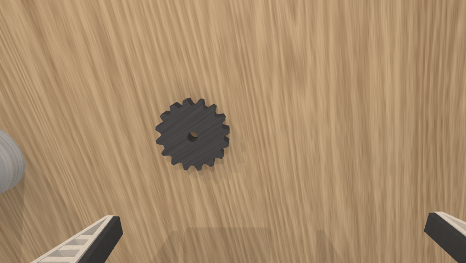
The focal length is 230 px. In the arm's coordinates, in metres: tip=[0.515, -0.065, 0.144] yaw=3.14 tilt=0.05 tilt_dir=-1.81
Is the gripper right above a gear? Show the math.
Gear: pixel (188, 143)
Where the gripper would land: (250, 138)
Error right in the image ~ -0.044 m
Error up in the image ~ 0.001 m
Image right, in the arm's axes = (cos(yaw), sin(yaw)) = (cos(3.14), sin(3.14)) = (-1.000, 0.002)
Image up, in the arm's axes = (-sin(yaw), cos(yaw)) = (-0.002, -1.000)
Move = error right * image right + error up * image up = -0.044 * (-1.000, 0.002) + 0.001 * (-0.002, -1.000) = (0.044, -0.001) m
Target = tip + move = (0.515, -0.065) + (0.044, -0.001) = (0.559, -0.066) m
Distance to move = sqrt(0.044**2 + (-0.001)**2) = 0.044 m
Lined up (within 0.02 m)? 0.044 >= 0.02, so no
